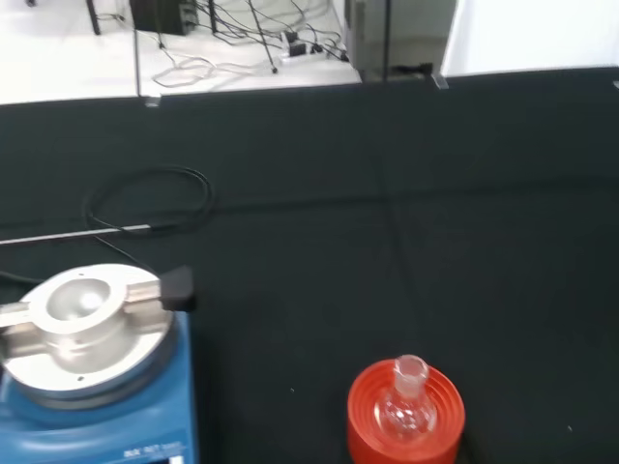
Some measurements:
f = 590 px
distance camera pixel x=464, y=15 Approximately 72.5 inches.
Pixel x=306, y=246 is how far from the camera? Approximately 28.1 inches.
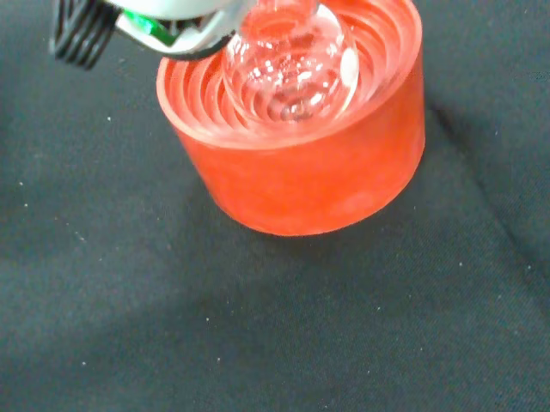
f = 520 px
distance camera the stand at pixel x=302, y=172 Approximately 6.5 inches.
Pixel x=504, y=395 is how far from the camera? Approximately 5.9 inches.
